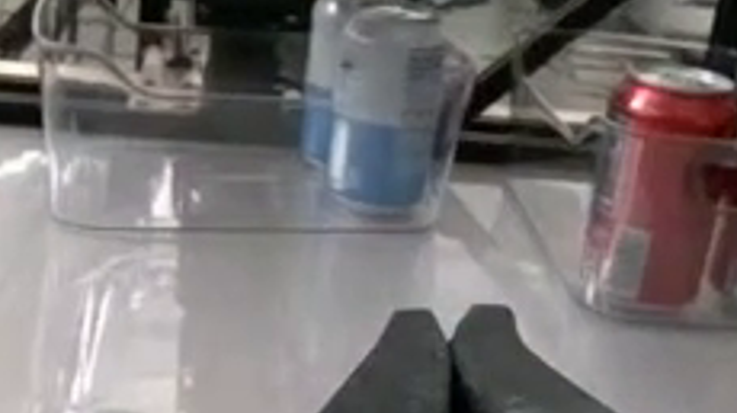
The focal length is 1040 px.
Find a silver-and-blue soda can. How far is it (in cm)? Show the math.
Pixel: (389, 81)
Edge pixels: (376, 212), (403, 3)
Size in the image = √((403 − 376)² + (212 − 3)²) = 211 px
Physical size ≈ 13.0 cm
Depth = focal length × physical size / size in the image = 1040 × 13.0 / 211 = 64.1 cm
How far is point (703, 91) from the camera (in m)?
0.535
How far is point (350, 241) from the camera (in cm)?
61.4
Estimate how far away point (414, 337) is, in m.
0.098
